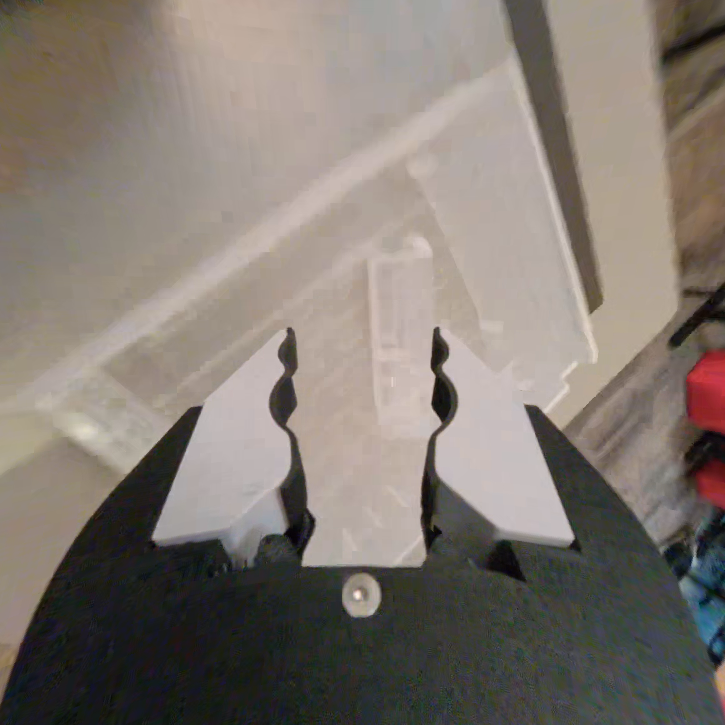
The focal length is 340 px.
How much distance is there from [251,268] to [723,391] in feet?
8.567

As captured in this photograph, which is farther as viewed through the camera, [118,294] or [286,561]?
[118,294]

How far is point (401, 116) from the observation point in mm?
255

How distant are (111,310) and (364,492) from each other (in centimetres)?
21.6

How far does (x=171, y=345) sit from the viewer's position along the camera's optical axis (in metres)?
0.227

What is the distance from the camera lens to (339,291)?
0.877 ft

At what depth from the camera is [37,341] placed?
197 millimetres

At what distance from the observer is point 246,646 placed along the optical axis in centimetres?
4.4

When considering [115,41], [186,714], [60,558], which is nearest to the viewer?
[186,714]

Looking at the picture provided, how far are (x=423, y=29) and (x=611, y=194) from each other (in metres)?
0.268

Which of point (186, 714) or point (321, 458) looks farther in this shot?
point (321, 458)

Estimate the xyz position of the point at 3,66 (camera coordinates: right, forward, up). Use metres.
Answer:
(-0.178, 0.167, 0.146)

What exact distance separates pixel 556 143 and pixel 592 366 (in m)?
0.265

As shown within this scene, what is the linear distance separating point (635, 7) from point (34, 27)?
0.487 m

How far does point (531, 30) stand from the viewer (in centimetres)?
28.4

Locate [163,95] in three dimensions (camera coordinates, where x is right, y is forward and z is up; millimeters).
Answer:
(-116, 195, 154)

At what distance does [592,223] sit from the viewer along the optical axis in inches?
14.52

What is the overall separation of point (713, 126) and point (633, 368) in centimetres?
113.6

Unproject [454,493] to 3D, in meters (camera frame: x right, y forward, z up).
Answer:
(0.019, 0.068, -0.027)

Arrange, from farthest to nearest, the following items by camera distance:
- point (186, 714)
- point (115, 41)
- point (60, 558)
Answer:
point (60, 558) > point (115, 41) > point (186, 714)

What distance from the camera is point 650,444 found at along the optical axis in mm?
2008

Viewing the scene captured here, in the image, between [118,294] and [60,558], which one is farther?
[60,558]

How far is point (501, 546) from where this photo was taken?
0.062 m
